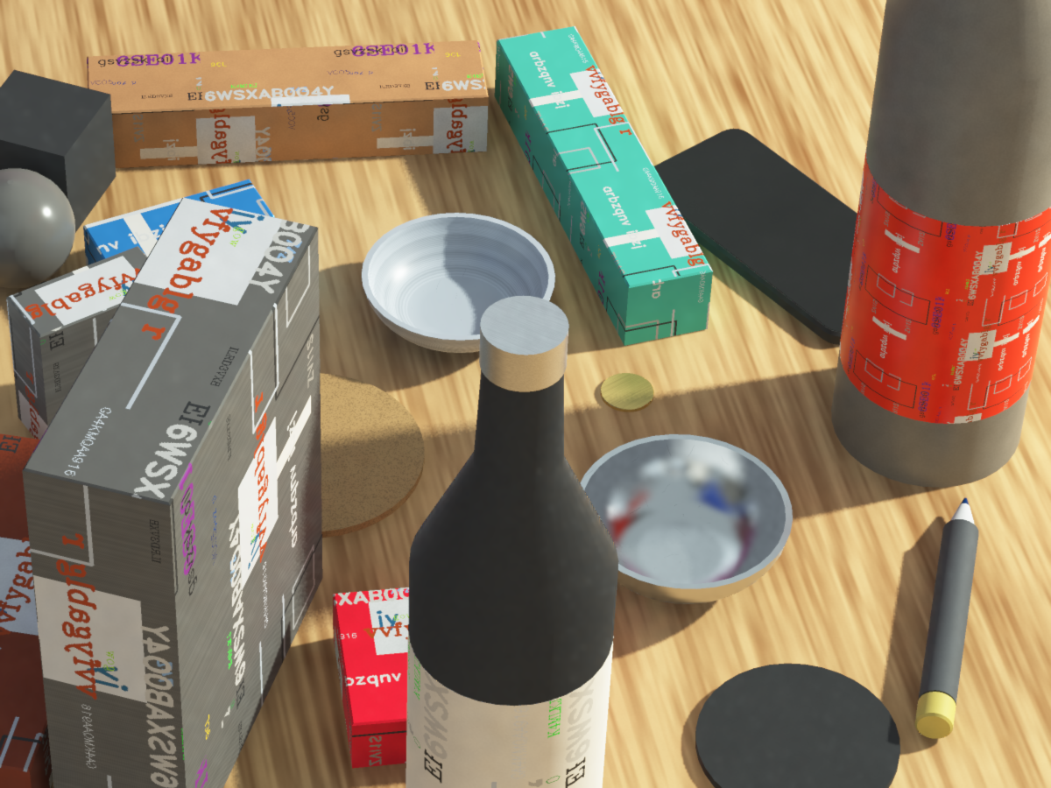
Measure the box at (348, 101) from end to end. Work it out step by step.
Physical span ~ 18.5 cm
Endpoints: (112, 111), (487, 96)
Apparent span = sqrt((487 - 112)**2 + (111 - 96)**2) = 375 px
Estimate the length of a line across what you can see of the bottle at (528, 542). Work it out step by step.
Physical span ~ 7.2 cm
Endpoints: (414, 540), (614, 544)
Apparent span = sqrt((614 - 414)**2 + (544 - 540)**2) = 200 px
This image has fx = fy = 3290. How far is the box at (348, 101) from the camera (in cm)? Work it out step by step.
Distance = focal length * physical span / apparent span = 3290 * 18.5 / 375 = 162.3 cm
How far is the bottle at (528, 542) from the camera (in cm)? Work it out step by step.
Distance = focal length * physical span / apparent span = 3290 * 7.2 / 200 = 118.4 cm
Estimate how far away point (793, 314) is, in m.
1.575
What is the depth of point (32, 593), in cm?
137.8
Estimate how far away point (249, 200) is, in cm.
158.4
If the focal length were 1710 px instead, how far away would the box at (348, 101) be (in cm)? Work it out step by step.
Distance = focal length * physical span / apparent span = 1710 * 18.5 / 375 = 84.4 cm
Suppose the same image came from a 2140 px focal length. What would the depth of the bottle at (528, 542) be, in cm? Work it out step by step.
Distance = focal length * physical span / apparent span = 2140 * 7.2 / 200 = 77.0 cm
